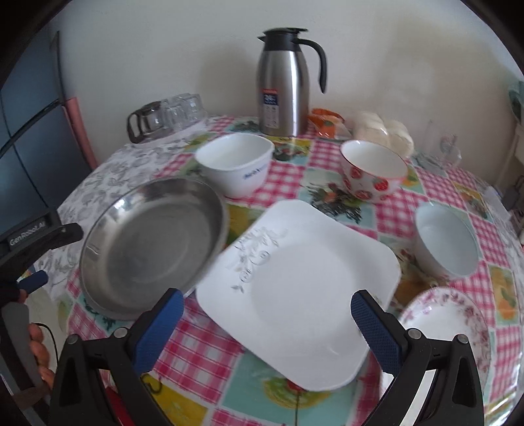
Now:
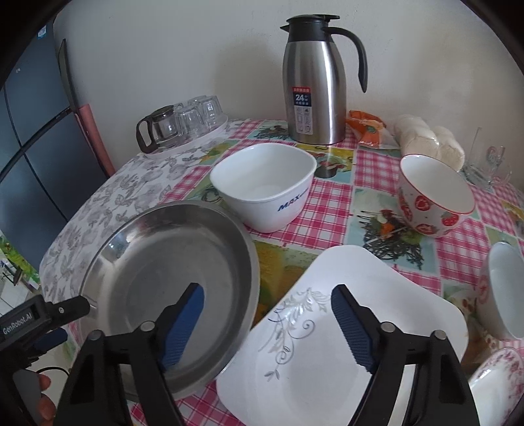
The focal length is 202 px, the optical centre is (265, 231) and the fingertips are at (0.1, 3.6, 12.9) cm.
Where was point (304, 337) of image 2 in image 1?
[261, 264]
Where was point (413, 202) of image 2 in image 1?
[349, 173]
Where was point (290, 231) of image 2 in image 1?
[253, 197]
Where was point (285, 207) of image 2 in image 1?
[248, 176]
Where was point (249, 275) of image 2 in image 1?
[221, 219]
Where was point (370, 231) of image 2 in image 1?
[316, 196]
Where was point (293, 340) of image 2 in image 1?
[253, 265]
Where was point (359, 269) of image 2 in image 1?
[302, 217]
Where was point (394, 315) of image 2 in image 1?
[333, 251]
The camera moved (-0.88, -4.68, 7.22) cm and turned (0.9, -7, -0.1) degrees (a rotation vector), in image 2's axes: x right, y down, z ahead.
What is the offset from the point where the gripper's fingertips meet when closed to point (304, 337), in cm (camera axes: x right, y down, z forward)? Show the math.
Match in image 1: (261, 264)
Lens distortion: too large to triangulate
Depth ~ 14.4 cm
Right of the camera ~ 3.1 cm
Down from the camera ~ 8.5 cm
From the fingertips = (right, down, depth) - fingertips = (3.1, 8.5, 14.4) - (0.1, 3.6, 12.9) = (3.0, 4.9, 1.5) cm
Between the fingers? no
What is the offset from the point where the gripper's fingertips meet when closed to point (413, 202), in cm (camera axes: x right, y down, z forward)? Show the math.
Match in image 1: (349, 173)
Lens distortion: too large to triangulate
Depth ~ 17.2 cm
Right of the camera ~ 15.9 cm
Down from the camera ~ -3.1 cm
From the fingertips = (right, down, depth) - fingertips = (15.9, -3.1, 17.2) - (0.1, 3.6, 12.9) = (15.8, -6.7, 4.3) cm
Between the fingers? no
